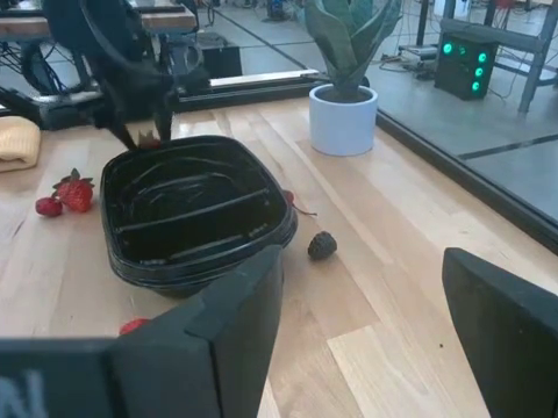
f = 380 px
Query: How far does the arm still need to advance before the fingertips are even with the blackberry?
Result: The remaining forward travel before the fingers are even with the blackberry is 21.8 cm.
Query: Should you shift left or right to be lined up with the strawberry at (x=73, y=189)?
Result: Measured against the claw, the strawberry at (x=73, y=189) lies left.
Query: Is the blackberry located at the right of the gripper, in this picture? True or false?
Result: False.
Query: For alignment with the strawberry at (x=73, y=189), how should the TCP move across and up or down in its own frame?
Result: The in-plane displacement from the gripper axis to the strawberry at (x=73, y=189) amounts to 28.4 cm to the left and 6.9 cm down.
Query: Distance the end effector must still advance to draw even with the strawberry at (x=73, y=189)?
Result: Ignoring sideways offset, the strawberry at (x=73, y=189) is ahead of the fingertips along the approach axis by 28.8 cm.
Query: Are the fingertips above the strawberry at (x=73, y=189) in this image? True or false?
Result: False.
